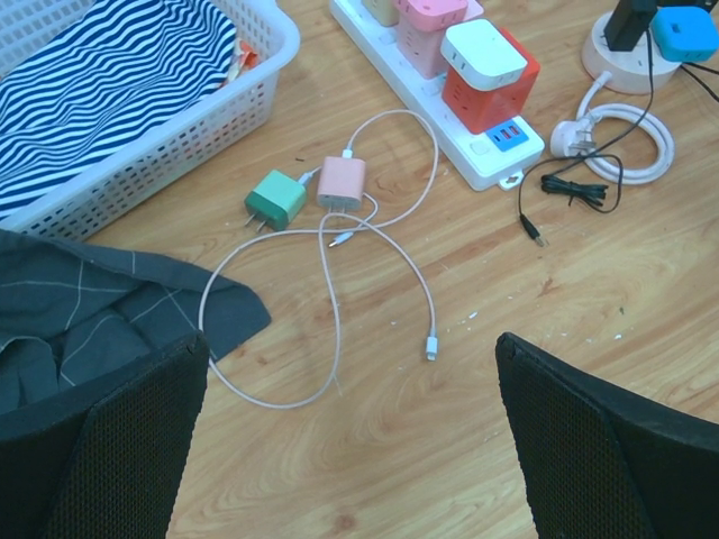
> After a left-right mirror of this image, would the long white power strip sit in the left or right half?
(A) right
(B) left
(B) left
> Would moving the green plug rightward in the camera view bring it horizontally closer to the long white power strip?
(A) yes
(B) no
(A) yes
